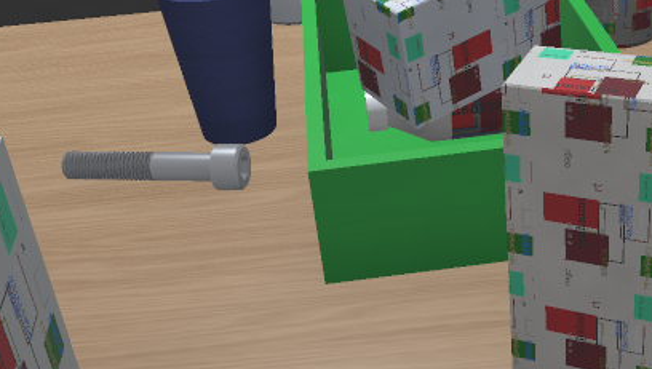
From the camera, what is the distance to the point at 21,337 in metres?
0.346

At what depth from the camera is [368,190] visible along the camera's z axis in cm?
56.6

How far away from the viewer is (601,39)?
0.662 meters

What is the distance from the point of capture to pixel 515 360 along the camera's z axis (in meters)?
0.446

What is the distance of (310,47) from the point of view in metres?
0.708

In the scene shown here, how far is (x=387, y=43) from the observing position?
0.624m

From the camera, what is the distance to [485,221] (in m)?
0.578
